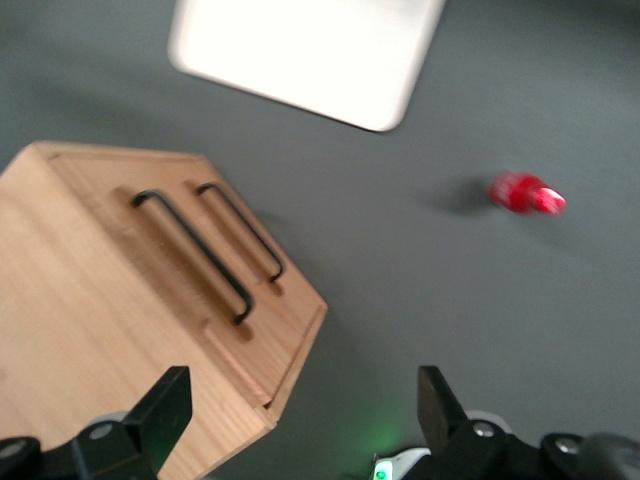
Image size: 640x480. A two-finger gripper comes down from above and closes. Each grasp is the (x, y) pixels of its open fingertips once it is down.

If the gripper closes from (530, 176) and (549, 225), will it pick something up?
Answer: Yes

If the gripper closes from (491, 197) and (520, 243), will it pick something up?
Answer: No

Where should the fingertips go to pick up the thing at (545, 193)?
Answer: [[539, 223], [541, 177]]

